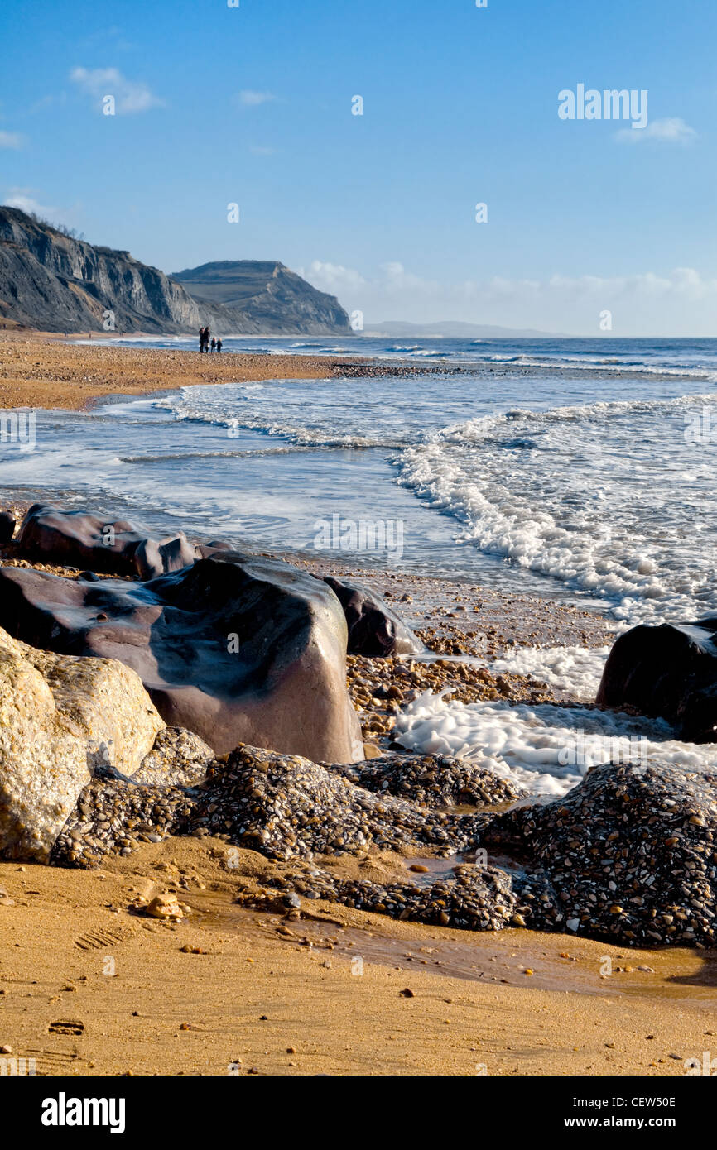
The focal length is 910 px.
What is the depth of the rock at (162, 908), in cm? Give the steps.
Edge pixels: (145, 909), (182, 909)
True size ≈ 13.5 cm
Size in the image = 182 - 145 = 37 px
Depth = focal length · true size / size in the image = 910 · 13.5 / 37 = 332.0 cm
